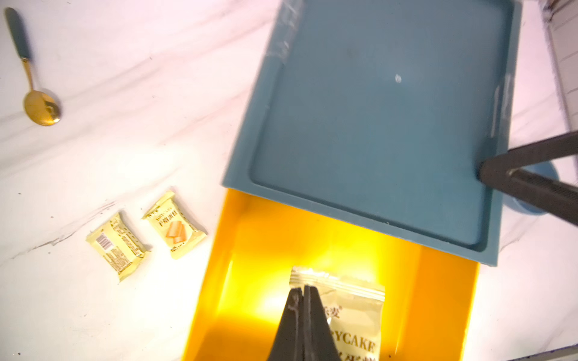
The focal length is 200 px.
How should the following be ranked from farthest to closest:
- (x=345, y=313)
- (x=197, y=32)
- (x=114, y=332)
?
(x=197, y=32) → (x=114, y=332) → (x=345, y=313)

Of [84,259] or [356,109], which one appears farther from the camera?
[84,259]

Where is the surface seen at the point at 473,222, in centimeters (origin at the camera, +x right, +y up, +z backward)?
(11.1, -2.4, -12.6)

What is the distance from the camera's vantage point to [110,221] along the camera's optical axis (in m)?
0.292

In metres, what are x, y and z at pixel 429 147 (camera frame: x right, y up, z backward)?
(0.086, 0.020, -0.130)

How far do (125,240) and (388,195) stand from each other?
35.4 centimetres

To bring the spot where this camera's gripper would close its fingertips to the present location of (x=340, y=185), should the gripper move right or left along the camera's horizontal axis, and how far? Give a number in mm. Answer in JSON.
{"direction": "right", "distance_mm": 26}

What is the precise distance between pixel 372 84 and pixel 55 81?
18.21 inches

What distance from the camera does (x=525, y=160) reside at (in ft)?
0.359

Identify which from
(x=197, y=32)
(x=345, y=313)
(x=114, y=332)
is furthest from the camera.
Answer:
(x=197, y=32)

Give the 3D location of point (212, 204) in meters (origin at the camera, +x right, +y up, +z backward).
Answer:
(-0.133, -0.036, -0.323)

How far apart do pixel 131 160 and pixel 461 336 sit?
431mm

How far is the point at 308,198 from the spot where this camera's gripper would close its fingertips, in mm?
48

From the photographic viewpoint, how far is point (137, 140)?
12.47 inches

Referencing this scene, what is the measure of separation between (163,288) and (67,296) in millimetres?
125

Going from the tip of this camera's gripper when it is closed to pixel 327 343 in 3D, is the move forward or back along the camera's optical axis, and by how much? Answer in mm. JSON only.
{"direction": "back", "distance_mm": 30}

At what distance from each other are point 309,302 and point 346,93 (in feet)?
0.358

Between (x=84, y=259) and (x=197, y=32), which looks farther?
(x=197, y=32)

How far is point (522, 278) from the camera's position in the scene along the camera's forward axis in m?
0.382

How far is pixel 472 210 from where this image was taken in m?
0.126

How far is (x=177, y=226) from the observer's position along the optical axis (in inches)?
12.15

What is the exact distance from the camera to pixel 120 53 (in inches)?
12.86

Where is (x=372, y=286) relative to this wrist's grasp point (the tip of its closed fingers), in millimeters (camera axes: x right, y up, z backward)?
(36, 3, -1)

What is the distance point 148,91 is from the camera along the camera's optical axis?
0.327m

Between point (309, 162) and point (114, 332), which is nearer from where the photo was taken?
point (309, 162)

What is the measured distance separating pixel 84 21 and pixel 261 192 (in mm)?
455

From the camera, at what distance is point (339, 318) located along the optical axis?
0.090m
